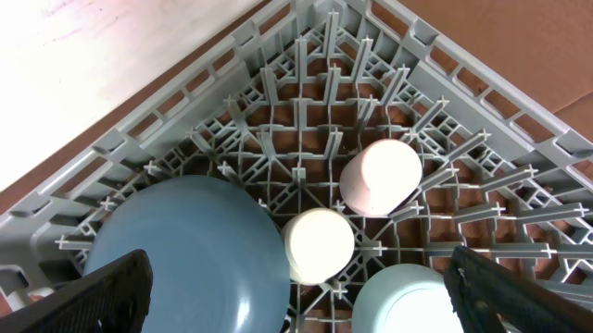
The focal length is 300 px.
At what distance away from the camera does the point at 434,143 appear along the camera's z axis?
0.380 meters

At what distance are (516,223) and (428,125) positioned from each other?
0.154 m

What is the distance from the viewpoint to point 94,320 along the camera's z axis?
72 mm

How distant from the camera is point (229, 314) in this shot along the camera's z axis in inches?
9.35

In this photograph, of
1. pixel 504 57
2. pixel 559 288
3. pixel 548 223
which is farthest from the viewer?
pixel 504 57

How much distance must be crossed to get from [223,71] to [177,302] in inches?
10.10

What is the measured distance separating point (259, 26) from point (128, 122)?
19.2cm

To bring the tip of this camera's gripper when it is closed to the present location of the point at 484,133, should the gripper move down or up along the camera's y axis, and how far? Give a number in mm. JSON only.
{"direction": "up", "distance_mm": 67}

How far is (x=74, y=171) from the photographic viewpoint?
298mm

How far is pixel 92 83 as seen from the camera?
367 millimetres

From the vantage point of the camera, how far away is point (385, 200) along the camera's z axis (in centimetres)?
28.9

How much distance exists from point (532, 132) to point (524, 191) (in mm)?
83

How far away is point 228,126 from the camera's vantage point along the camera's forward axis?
0.392m

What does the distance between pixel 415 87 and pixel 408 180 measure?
7.27 inches

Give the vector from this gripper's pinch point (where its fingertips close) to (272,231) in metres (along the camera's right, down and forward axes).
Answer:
(-0.019, 0.026, 0.178)

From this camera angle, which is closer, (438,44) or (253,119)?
(438,44)

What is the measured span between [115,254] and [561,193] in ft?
1.547

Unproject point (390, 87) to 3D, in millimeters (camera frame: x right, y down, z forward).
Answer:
(118, -95, 365)

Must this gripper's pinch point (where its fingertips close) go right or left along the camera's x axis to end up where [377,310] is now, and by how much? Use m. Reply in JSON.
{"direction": "right", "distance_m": 0.073}

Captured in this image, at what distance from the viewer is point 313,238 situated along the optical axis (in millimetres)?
259

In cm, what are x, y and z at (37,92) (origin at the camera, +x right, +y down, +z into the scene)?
(-28.4, -8.0, 33.0)

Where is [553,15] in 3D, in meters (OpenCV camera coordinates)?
(0.275, -0.159, 0.315)

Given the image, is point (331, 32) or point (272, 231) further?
point (331, 32)

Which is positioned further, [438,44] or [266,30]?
[266,30]

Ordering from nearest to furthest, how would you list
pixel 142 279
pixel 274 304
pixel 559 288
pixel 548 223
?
1. pixel 142 279
2. pixel 274 304
3. pixel 559 288
4. pixel 548 223

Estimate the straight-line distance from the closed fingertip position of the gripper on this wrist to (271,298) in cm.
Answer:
17.7

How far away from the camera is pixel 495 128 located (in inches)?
13.55
